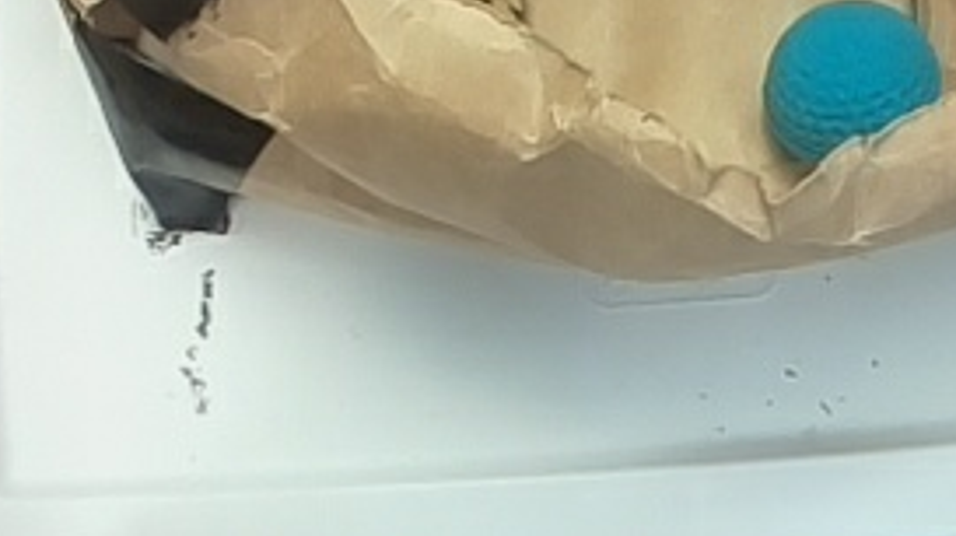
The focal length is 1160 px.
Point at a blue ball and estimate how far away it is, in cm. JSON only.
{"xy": [849, 68], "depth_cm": 26.1}
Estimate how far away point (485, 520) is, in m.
0.29
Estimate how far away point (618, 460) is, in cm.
28.9
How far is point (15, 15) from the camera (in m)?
0.31
